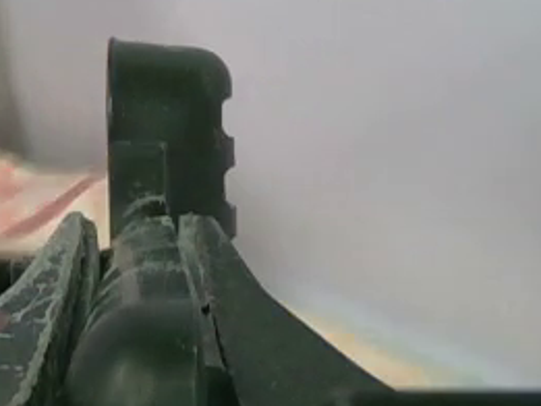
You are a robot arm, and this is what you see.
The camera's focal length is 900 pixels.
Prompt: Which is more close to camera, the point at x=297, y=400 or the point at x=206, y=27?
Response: point at x=297, y=400

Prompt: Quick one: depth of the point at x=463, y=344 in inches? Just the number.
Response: 30.4

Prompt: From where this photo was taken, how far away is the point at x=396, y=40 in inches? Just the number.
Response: 25.4

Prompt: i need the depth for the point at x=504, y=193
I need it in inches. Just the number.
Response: 26.2

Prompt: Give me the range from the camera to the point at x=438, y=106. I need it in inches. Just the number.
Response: 25.8

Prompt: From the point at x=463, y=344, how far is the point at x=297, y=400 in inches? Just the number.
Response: 28.2

